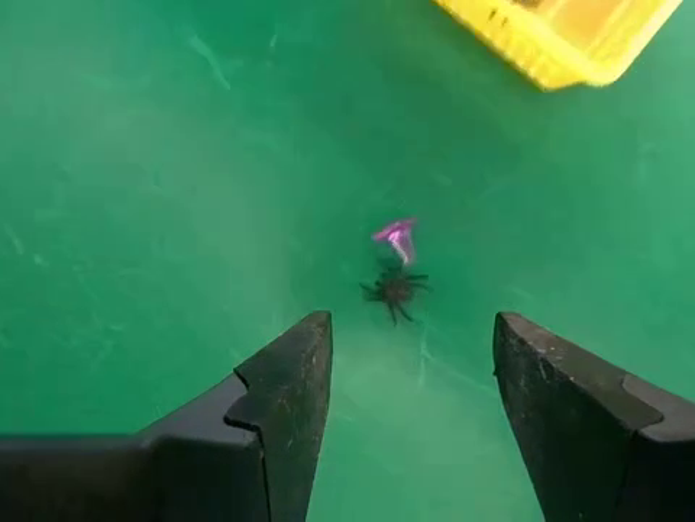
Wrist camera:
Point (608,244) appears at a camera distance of 224 mm.
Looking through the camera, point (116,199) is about 249 mm away.
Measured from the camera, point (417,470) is 235 mm away.
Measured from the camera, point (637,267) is 222 mm away.
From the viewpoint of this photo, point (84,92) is 250 mm away.
